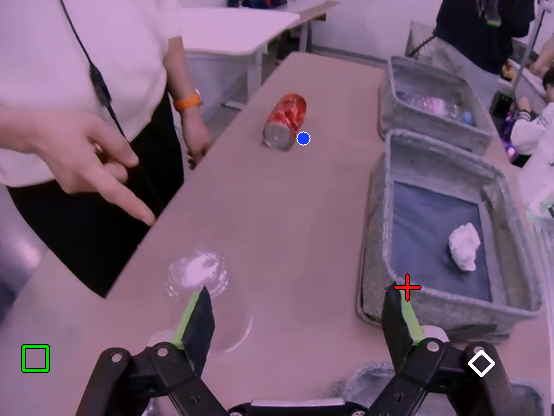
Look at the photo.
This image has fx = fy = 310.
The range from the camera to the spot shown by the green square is 0.974 m.
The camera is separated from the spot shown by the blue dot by 0.555 m.
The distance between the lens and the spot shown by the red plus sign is 0.263 m.
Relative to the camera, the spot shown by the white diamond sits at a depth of 0.081 m.
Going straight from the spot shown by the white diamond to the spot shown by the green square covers 1.581 m.
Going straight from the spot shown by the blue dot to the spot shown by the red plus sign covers 0.362 m.
